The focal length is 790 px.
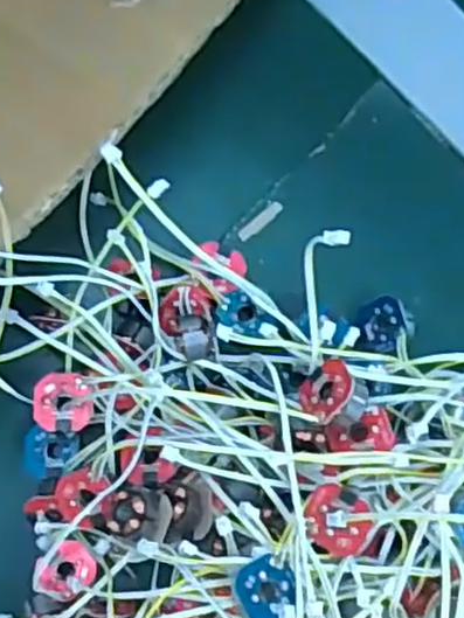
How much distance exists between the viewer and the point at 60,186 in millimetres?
230

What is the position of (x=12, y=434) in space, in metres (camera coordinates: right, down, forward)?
(-0.076, 0.043, 0.266)

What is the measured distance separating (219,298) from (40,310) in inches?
2.45

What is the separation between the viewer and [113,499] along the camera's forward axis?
0.244m

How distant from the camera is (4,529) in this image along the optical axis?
26.5 cm

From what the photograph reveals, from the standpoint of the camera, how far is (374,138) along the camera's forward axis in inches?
12.16

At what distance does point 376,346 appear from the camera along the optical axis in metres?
0.285

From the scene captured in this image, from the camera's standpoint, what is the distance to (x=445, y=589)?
245mm

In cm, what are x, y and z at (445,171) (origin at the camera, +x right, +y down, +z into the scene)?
(7.9, -5.1, 31.1)

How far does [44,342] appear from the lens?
251 mm

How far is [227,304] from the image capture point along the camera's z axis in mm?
281

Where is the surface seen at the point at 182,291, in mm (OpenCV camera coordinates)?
(-17, -6, 274)

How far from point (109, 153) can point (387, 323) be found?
4.68 inches

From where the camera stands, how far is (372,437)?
0.810 ft
